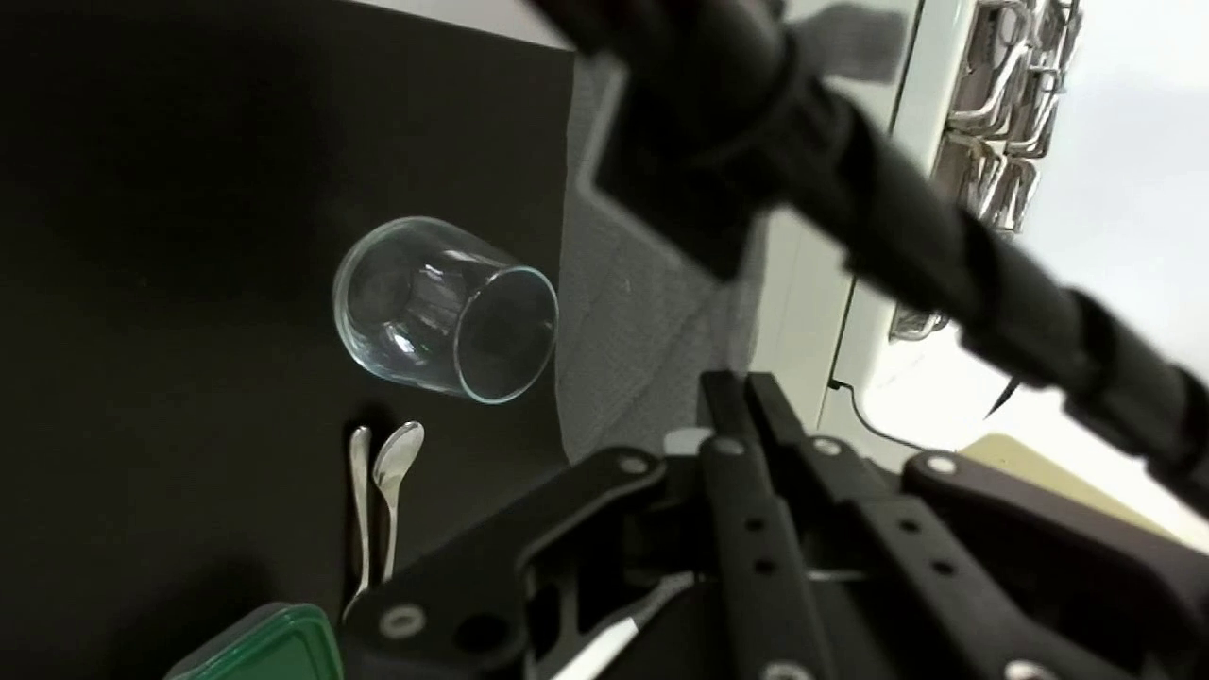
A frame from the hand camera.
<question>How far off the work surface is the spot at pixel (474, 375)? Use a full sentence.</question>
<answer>Measured up from the work surface, the spot at pixel (474, 375) is at 10.1 cm.</answer>
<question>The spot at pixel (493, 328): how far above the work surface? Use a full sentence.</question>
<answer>The spot at pixel (493, 328) is 9.5 cm above the work surface.</answer>
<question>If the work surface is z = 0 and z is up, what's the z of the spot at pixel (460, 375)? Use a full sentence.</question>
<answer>Relative to the work surface, the height of the spot at pixel (460, 375) is 10.0 cm.</answer>
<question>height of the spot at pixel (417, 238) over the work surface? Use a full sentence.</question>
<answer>The spot at pixel (417, 238) is 3.3 cm above the work surface.</answer>
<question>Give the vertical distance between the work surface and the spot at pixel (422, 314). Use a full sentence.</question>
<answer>Measured up from the work surface, the spot at pixel (422, 314) is at 2.5 cm.</answer>
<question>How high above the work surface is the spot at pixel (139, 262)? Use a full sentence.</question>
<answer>Measured up from the work surface, the spot at pixel (139, 262) is at 0.0 cm.</answer>
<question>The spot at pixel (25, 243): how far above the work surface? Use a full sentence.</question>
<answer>Relative to the work surface, the height of the spot at pixel (25, 243) is 0.0 cm.</answer>
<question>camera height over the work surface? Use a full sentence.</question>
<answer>The camera is 32.4 cm above the work surface.</answer>
